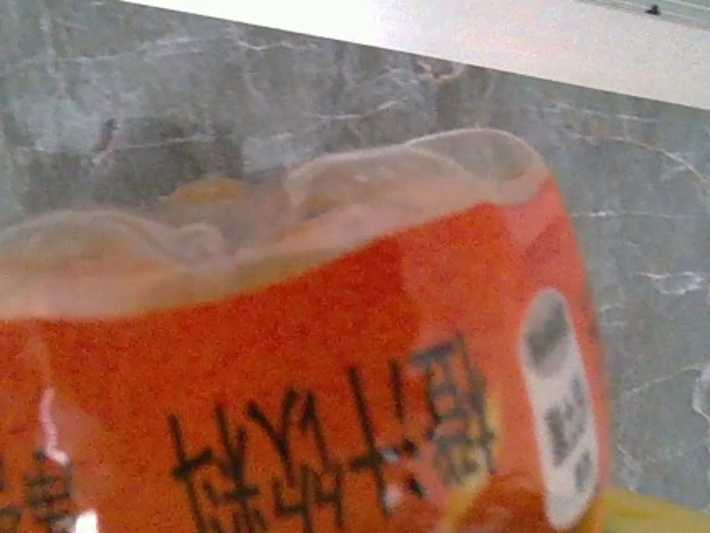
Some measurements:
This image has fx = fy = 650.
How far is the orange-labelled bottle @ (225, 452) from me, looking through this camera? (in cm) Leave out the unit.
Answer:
5.4
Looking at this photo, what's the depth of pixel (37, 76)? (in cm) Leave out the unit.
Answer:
8.4
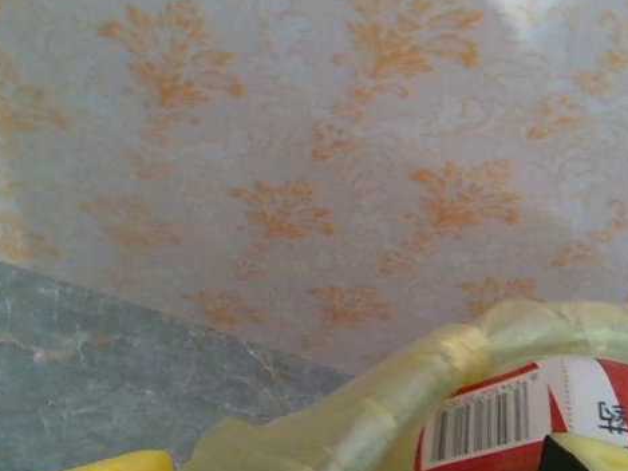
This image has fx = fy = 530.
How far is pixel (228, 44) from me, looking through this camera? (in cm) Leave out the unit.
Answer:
21.0
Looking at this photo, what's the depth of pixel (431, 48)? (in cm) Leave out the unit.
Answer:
19.4
